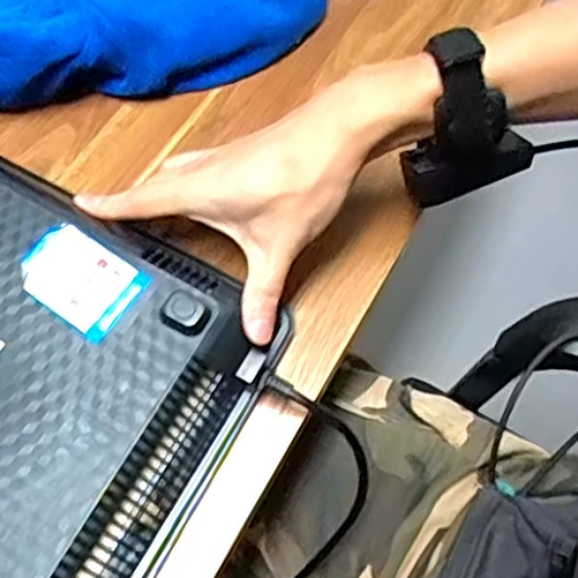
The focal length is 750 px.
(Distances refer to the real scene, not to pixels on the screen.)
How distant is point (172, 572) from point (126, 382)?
0.13 metres

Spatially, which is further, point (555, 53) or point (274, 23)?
point (274, 23)

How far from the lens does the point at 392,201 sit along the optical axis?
0.49 metres

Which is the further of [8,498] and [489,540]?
[489,540]

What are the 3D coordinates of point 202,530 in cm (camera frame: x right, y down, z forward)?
(-5.1, 14.2, 45.6)

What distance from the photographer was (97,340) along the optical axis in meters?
0.40

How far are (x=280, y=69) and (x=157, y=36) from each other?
101 mm

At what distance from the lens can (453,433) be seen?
0.60 meters

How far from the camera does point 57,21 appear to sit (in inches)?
18.90

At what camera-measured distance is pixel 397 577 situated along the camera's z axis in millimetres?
570

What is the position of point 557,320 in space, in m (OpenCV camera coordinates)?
(0.209, 0.024, 0.589)

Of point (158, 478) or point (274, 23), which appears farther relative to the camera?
point (274, 23)

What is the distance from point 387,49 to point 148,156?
207 mm

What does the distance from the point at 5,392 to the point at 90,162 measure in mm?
190

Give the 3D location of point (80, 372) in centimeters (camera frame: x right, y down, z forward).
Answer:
(-10.8, 4.3, 39.2)

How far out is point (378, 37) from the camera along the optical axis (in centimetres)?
57.4

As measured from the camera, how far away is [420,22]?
583 millimetres

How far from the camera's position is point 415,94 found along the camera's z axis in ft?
1.22

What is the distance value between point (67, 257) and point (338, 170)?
158mm

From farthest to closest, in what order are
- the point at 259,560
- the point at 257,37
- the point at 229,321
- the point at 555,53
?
the point at 259,560
the point at 257,37
the point at 229,321
the point at 555,53

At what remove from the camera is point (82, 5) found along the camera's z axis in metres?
0.48

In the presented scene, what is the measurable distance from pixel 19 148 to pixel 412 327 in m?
0.55

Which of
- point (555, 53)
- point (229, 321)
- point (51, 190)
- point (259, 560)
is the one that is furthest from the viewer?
point (259, 560)
